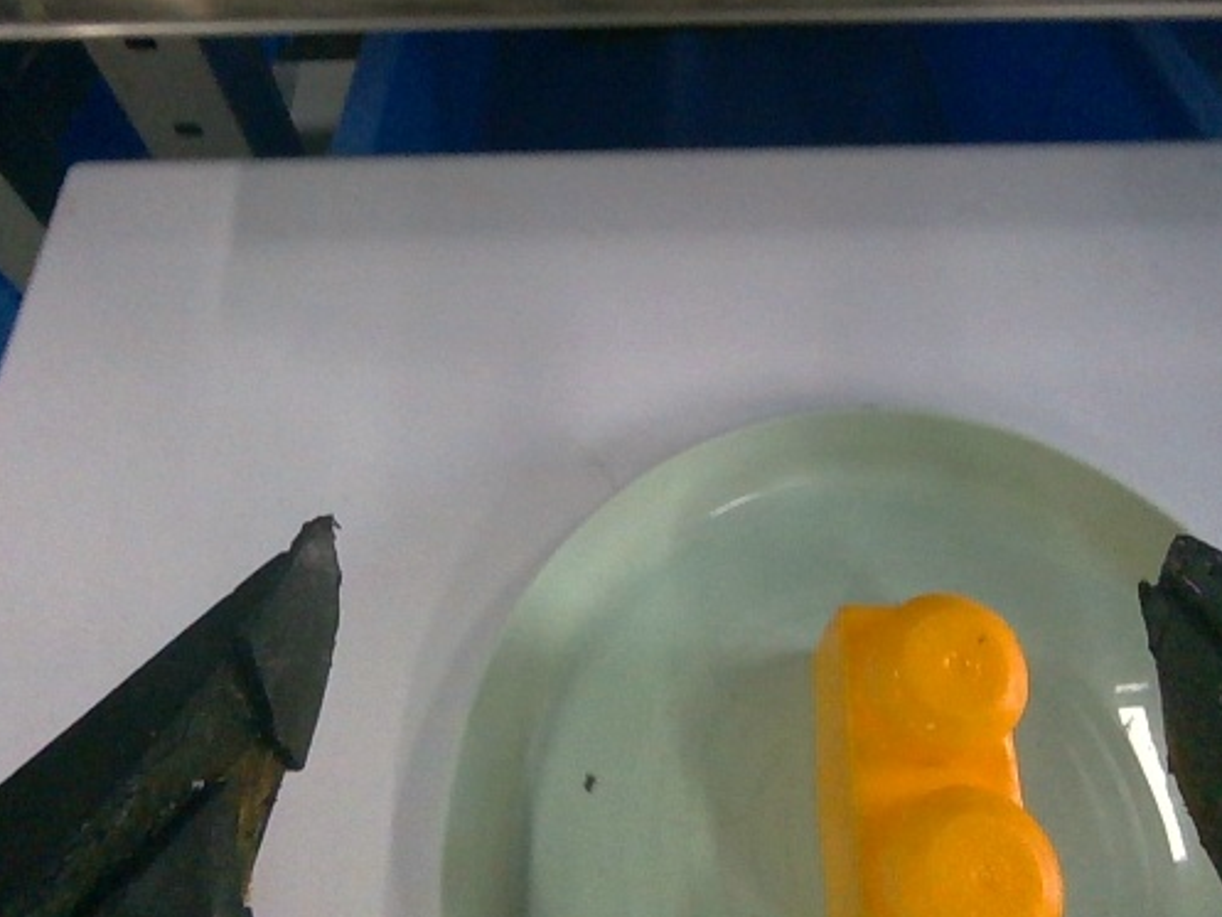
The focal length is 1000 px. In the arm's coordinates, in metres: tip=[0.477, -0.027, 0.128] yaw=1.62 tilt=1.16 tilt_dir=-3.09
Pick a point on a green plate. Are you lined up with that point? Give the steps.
Green plate: pixel (635, 760)
Spot straight below the gripper: (706, 837)
Gap right in the image ≈ -0.014 m
Gap up in the image ≈ 0.016 m
Image right, in the arm's axes = (cos(yaw), sin(yaw)) = (cos(1.62), sin(1.62)) = (-0.049, 0.999)
Image up, in the arm's axes = (-sin(yaw), cos(yaw)) = (-0.999, -0.049)
Move = gap right × image right + gap up × image up = -0.014 × (-0.049, 0.999) + 0.016 × (-0.999, -0.049) = (-0.015, -0.015) m
Target = tip + move = (0.477, -0.027) + (-0.015, -0.015) = (0.462, -0.042) m
Length of the move = √((-0.015)² + (-0.015)²) = 0.021 m
Lined up (within 0.02 m)? 0.021 ≥ 0.02, so no
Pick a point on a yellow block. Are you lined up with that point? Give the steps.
Yellow block: pixel (935, 849)
Spot straight below the gripper: (706, 837)
Gap right in the image ≈ 0.035 m
Gap up in the image ≈ -0.011 m
Image right, in the arm's axes = (cos(yaw), sin(yaw)) = (cos(1.62), sin(1.62)) = (-0.049, 0.999)
Image up, in the arm's axes = (-sin(yaw), cos(yaw)) = (-0.999, -0.049)
Move = gap right × image right + gap up × image up = 0.035 × (-0.049, 0.999) + (-0.011) × (-0.999, -0.049) = (0.009, 0.036) m
Target = tip + move = (0.477, -0.027) + (0.009, 0.036) = (0.486, 0.009) m
Length of the move = √(0.009² + 0.036²) = 0.037 m
Lined up (within 0.02 m)? 0.037 ≥ 0.02, so no
